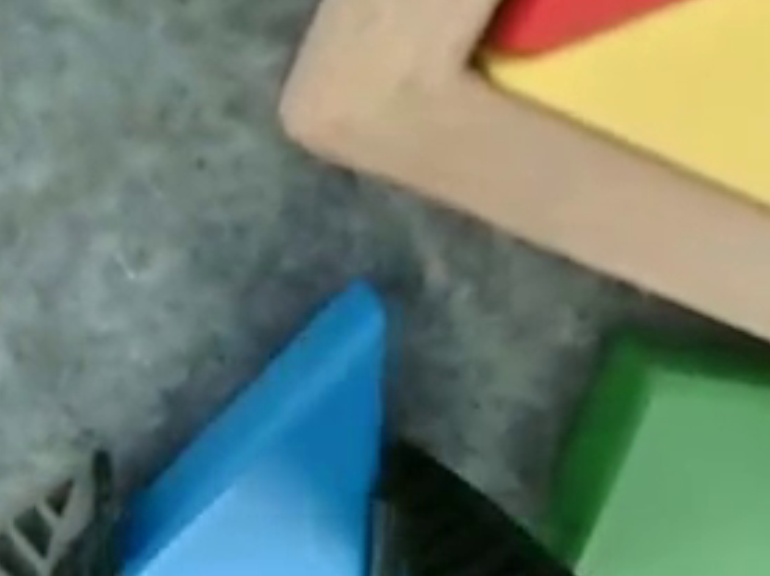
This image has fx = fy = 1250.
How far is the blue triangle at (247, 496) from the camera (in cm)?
11.8
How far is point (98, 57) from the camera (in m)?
0.099
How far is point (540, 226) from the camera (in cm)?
9.9
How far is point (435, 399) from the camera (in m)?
0.117
